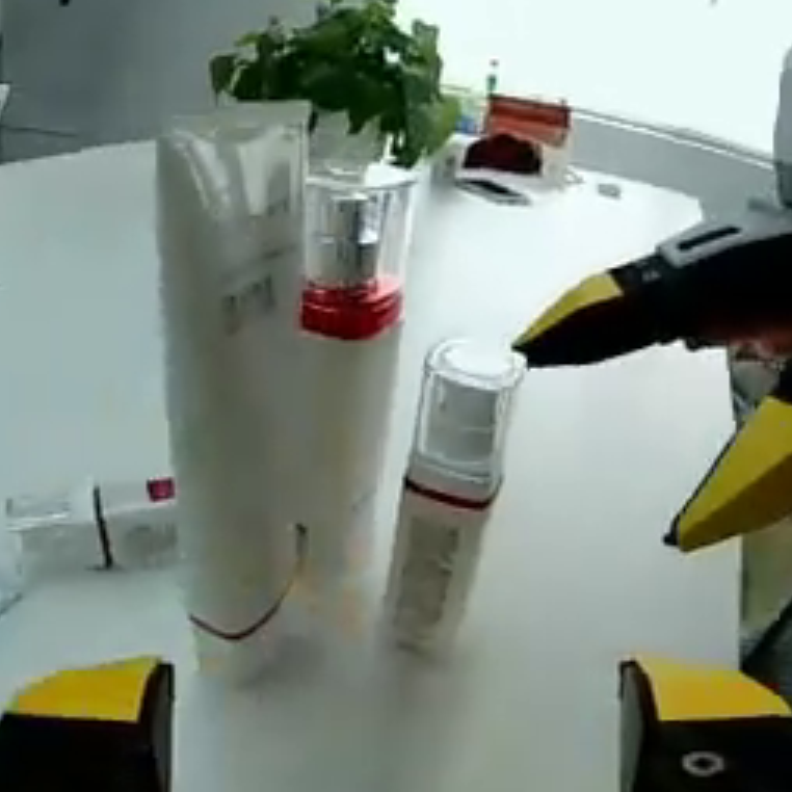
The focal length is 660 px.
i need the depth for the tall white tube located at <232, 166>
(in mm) 141 millimeters
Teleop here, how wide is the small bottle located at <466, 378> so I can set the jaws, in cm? 2.8 centimeters
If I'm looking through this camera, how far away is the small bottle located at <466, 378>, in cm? 18.7 centimeters
